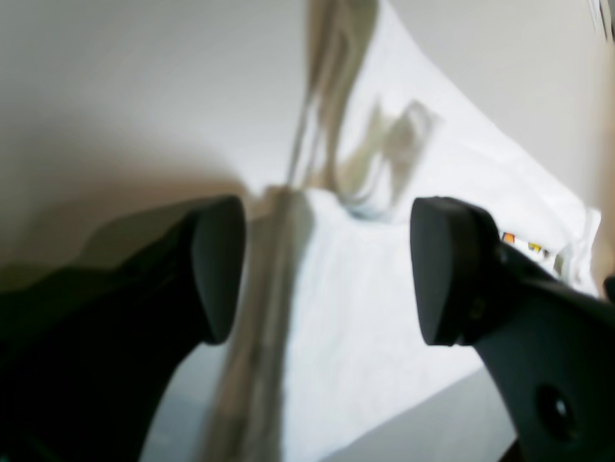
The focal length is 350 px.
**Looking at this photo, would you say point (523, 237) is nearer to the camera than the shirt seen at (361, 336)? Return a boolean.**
false

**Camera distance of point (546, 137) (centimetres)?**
33.5

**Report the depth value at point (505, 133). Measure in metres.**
0.270

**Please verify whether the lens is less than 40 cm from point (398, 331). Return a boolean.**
true

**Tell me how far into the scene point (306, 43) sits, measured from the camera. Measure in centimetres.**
13.9

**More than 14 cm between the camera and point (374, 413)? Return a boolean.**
true

